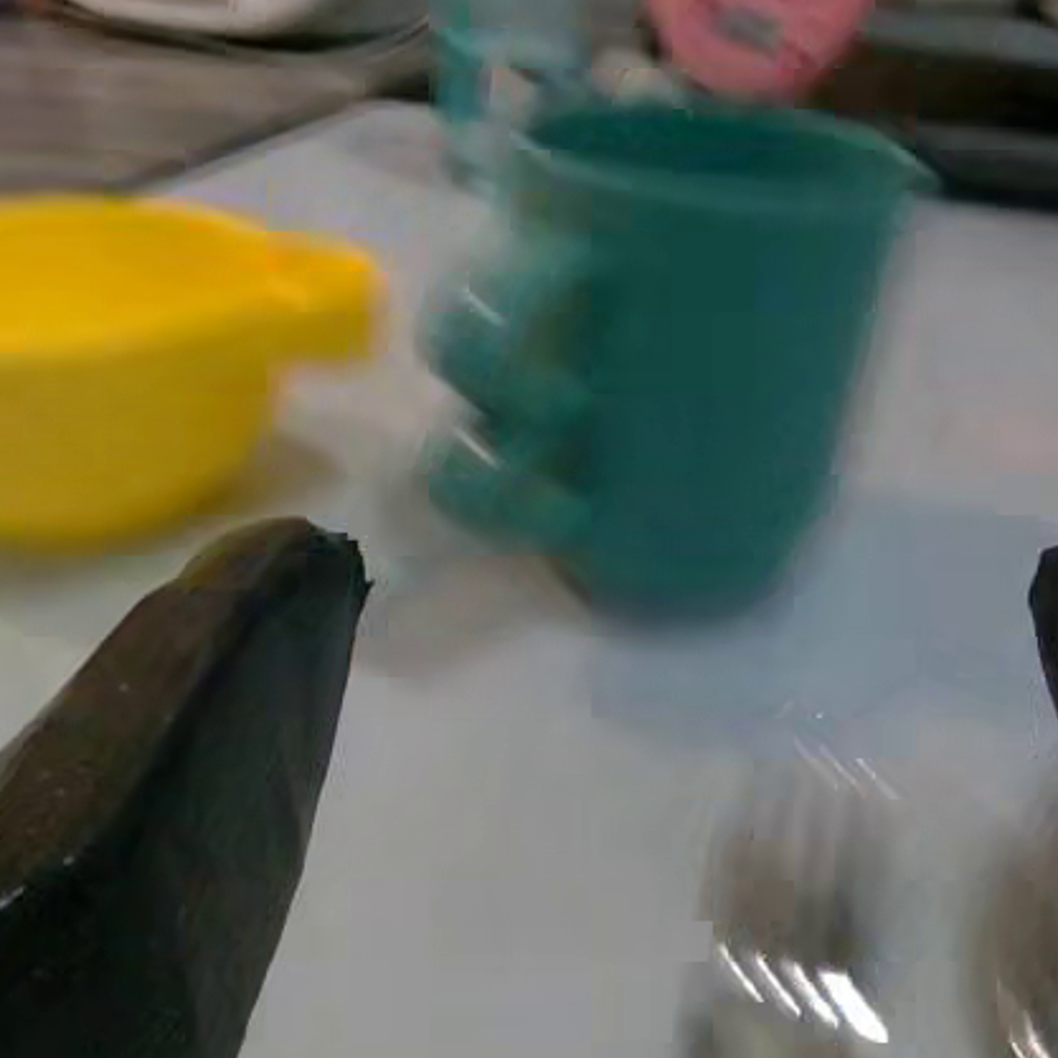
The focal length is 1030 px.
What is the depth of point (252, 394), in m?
0.21
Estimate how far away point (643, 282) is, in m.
0.17
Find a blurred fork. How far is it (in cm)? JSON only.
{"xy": [782, 934], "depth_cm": 15.2}
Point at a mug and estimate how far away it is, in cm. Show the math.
Position in the image: (704, 348)
Edge pixels: (460, 274), (845, 403)
Size in pixels = √((845 - 460)² + (403 - 274)²) = 406 px
Real size ≈ 7.2 cm
Distance = focal length × real size / size in pixels = 1030 × 7.2 / 406 = 18.3 cm
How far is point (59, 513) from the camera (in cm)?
20.3
